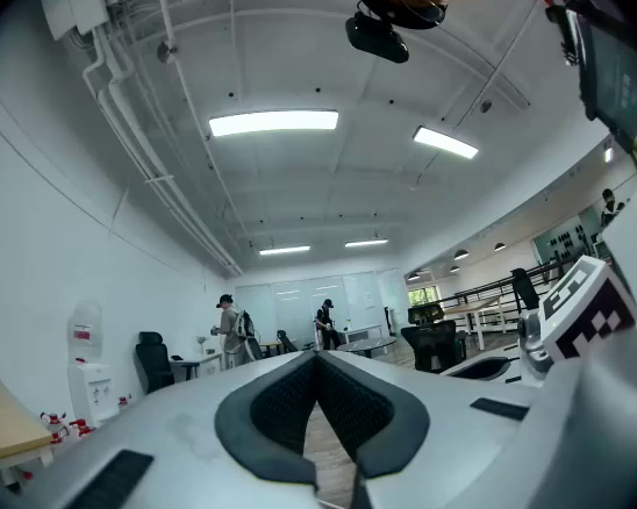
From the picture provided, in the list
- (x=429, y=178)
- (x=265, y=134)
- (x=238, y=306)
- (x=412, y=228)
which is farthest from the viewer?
(x=412, y=228)

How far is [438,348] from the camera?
53.73 inches

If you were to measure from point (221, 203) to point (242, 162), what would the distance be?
3.830 feet

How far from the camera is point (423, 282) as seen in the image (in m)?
5.622

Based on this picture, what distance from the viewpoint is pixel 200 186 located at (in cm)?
225.0

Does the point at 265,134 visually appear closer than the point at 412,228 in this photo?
Yes

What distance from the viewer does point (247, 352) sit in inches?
93.94

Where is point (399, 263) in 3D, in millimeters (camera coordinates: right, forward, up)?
(2776, 5757, -278)

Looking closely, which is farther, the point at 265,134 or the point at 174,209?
the point at 265,134

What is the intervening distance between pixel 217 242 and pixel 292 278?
8.154 ft

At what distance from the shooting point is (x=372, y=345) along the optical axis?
71.90 inches

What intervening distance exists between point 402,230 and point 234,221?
5.056m

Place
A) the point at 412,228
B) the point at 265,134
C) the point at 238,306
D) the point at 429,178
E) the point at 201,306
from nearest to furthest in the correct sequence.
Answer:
the point at 265,134 < the point at 201,306 < the point at 429,178 < the point at 238,306 < the point at 412,228

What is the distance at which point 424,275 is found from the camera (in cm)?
558.1

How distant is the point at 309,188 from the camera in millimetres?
3589

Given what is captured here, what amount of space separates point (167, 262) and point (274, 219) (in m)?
2.648

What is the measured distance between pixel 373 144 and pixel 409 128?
661 mm

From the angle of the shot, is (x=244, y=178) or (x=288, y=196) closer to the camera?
(x=244, y=178)

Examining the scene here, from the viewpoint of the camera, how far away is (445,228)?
380.0cm

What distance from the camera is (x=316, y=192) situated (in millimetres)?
3716

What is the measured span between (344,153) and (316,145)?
0.531m

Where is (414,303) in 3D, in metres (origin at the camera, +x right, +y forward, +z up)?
(3.226, 5.362, -1.623)

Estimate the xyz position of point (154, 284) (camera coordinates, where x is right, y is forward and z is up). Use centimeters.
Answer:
(-215.4, 176.5, -35.8)
